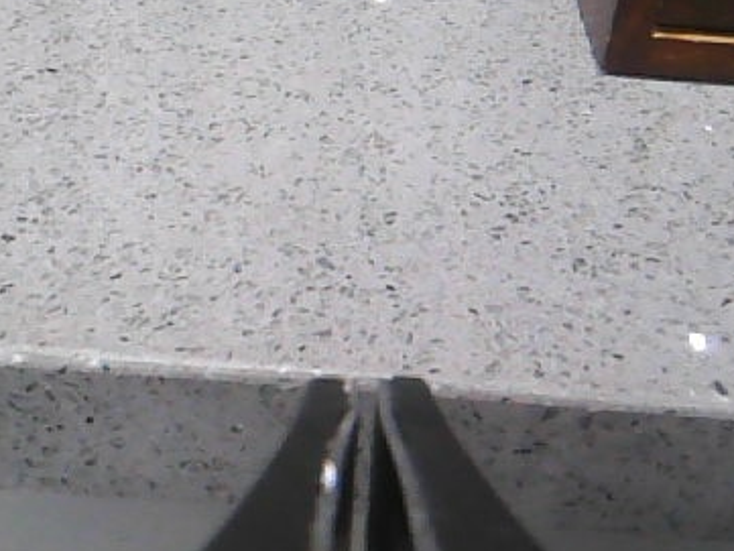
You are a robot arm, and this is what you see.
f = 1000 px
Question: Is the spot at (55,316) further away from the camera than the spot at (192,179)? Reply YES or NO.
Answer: NO

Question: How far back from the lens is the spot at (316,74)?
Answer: Around 11.0 inches

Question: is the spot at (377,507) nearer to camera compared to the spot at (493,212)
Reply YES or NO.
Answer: YES

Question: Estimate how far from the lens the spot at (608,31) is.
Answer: Around 11.0 inches

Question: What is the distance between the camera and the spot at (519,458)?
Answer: Around 8.0 inches

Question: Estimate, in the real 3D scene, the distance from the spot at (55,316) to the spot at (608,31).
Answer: Around 6.7 inches

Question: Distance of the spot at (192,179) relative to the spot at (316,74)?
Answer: Around 2.3 inches

